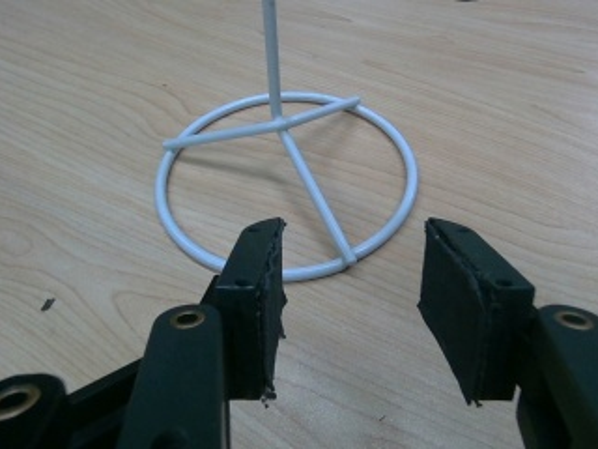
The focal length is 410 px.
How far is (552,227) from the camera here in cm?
18.8

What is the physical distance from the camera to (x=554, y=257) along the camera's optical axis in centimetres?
17.7

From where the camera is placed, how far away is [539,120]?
0.783ft

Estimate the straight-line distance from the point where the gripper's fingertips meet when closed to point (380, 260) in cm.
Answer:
7.4

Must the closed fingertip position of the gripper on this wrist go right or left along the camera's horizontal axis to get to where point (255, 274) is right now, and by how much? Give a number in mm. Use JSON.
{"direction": "left", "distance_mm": 23}

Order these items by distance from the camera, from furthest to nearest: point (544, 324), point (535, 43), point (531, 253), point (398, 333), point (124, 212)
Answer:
1. point (535, 43)
2. point (124, 212)
3. point (531, 253)
4. point (398, 333)
5. point (544, 324)

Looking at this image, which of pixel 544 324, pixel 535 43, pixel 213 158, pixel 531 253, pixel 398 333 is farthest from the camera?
pixel 535 43

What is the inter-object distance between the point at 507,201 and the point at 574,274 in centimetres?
4.7

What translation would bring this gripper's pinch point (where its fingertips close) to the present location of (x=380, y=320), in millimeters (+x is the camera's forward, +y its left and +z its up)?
(51, -19, -32)

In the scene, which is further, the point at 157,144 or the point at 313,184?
the point at 157,144

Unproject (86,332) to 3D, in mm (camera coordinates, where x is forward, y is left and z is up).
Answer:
(167, 85, -43)

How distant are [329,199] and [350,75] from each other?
0.115 m

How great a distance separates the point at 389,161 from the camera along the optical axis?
22.1 centimetres

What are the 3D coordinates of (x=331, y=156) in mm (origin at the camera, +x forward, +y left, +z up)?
(226, -19, 38)

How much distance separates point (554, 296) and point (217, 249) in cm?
14.8

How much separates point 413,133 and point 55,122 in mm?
219

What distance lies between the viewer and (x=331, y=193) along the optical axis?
20.8 centimetres

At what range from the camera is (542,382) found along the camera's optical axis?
0.210ft

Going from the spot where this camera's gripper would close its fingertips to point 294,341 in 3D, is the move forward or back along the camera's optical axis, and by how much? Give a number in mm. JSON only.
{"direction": "forward", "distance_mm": 48}

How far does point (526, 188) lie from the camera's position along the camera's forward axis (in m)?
0.205

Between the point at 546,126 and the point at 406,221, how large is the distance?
0.119m

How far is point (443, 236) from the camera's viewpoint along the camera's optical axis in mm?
91

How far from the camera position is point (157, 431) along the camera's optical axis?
1.91 inches

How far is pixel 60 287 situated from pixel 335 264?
0.120 meters

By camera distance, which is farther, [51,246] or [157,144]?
[157,144]

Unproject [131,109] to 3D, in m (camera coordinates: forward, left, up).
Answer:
(0.261, 0.105, 0.073)

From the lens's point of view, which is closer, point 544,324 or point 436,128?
point 544,324
